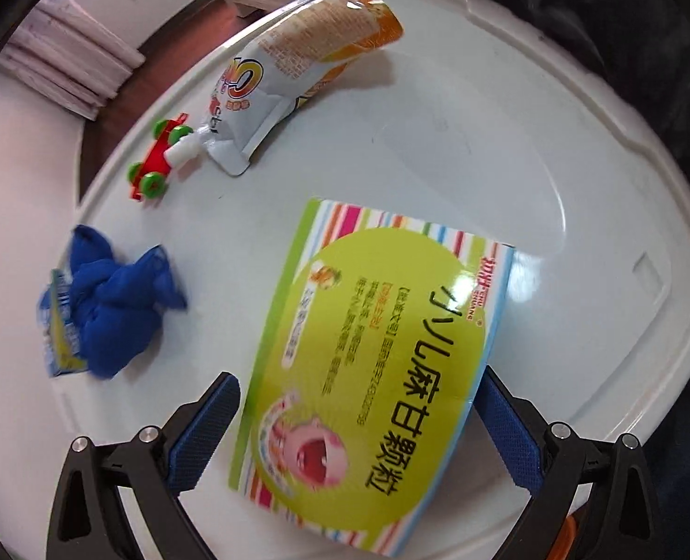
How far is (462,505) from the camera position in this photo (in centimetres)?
10.4

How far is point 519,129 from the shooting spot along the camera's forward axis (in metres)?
0.123

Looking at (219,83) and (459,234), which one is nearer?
(459,234)

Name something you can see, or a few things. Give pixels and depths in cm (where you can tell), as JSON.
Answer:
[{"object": "spouted drink pouch", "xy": [296, 72], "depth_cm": 13.1}, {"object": "small blue carton", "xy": [59, 329]}, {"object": "green striped medicine box", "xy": [375, 371], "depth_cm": 9.5}, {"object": "red toy car", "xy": [154, 163], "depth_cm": 16.5}, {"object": "crumpled blue cloth", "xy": [120, 307], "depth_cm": 13.6}]

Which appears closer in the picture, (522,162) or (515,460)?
(515,460)

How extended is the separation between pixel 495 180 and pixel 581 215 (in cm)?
5.2

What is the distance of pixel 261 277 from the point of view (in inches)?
5.85

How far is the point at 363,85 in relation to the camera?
0.495ft

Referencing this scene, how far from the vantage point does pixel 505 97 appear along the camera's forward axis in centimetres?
12.7

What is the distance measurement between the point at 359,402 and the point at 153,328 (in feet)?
0.490

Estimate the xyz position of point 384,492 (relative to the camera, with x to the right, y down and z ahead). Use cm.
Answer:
(1.4, 7.9, 8.5)

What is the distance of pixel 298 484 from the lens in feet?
0.306

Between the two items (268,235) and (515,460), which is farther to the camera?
(268,235)

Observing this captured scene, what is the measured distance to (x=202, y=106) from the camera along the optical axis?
0.597ft

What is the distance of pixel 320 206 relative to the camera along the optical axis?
0.370 feet

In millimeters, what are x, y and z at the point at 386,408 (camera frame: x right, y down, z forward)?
(14, 45, 91)

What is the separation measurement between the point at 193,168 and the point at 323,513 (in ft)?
0.720

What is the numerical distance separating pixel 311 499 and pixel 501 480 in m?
0.094
